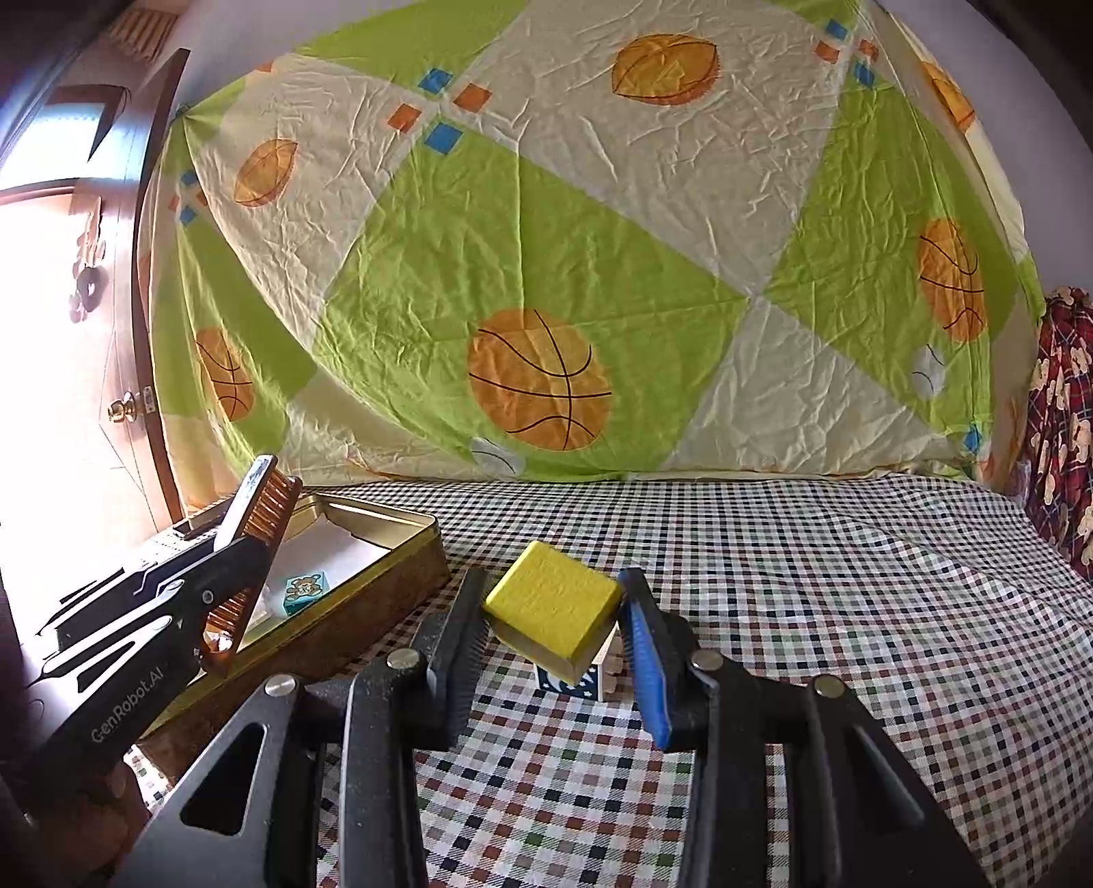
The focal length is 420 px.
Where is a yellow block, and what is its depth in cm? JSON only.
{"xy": [553, 602], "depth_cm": 9.9}
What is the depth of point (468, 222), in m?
0.391
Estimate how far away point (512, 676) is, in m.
0.220
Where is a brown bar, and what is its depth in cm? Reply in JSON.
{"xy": [263, 513], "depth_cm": 14.7}
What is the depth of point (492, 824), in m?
0.129
